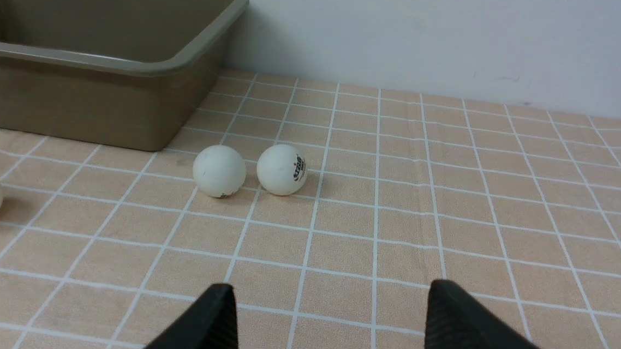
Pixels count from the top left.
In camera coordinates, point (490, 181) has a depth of 17.3 in.
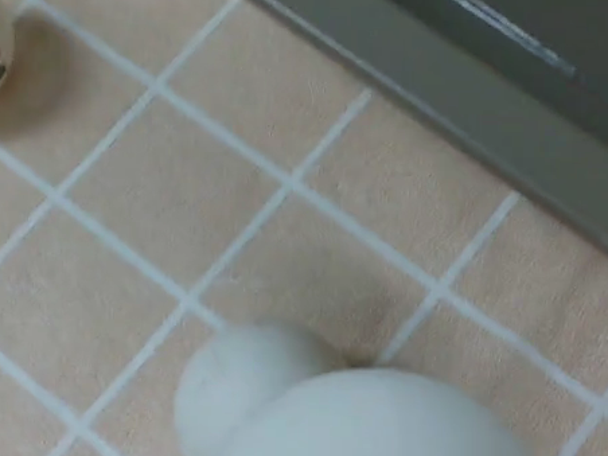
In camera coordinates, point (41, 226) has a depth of 12.5 in.
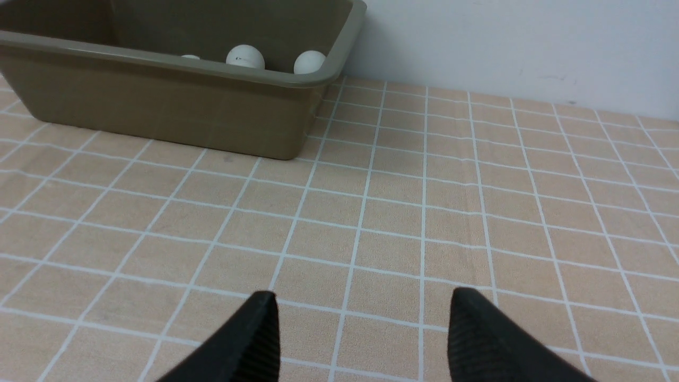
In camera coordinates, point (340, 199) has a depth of 15.0 in.
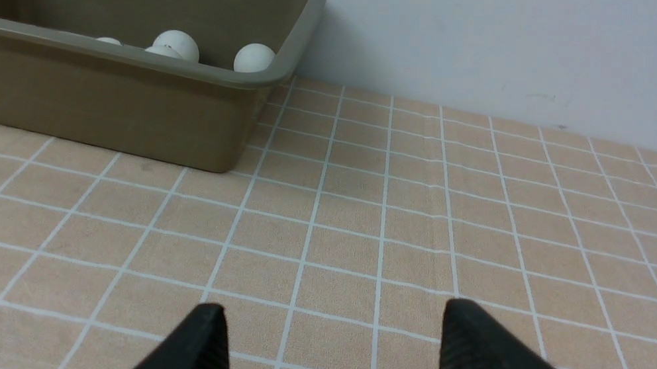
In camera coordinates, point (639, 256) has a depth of 17.1 in.
